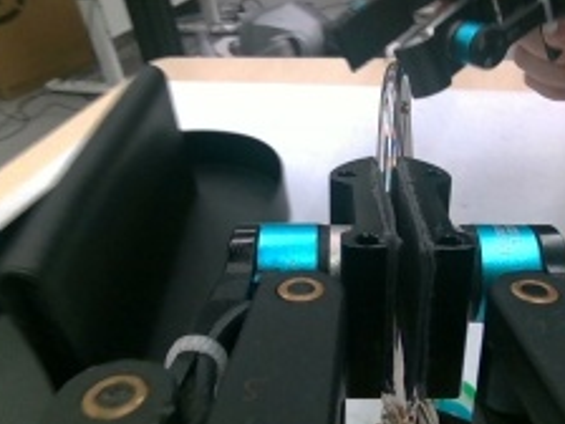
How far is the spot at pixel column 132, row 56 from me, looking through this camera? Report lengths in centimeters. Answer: about 233.4 centimeters
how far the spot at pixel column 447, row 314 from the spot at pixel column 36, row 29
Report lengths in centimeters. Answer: about 263.2 centimeters
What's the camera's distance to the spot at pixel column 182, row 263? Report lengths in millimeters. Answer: about 333 millimeters
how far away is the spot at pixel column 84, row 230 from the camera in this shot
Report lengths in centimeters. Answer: about 22.8 centimeters
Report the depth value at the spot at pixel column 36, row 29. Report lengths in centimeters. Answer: about 236.9 centimeters
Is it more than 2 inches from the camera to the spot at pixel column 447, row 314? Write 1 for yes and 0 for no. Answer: 1
